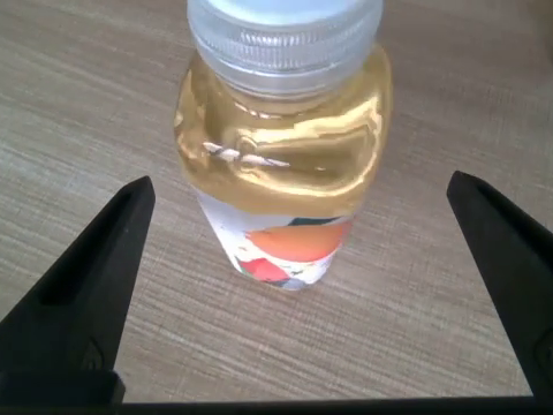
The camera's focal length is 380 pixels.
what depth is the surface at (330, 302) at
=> Approx. 8.8 inches
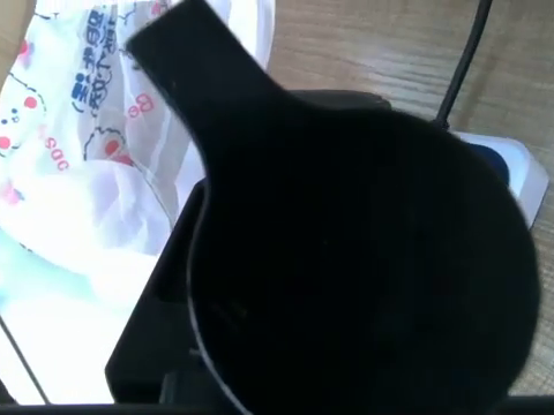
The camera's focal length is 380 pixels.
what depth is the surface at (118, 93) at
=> Approx. 14.2 inches
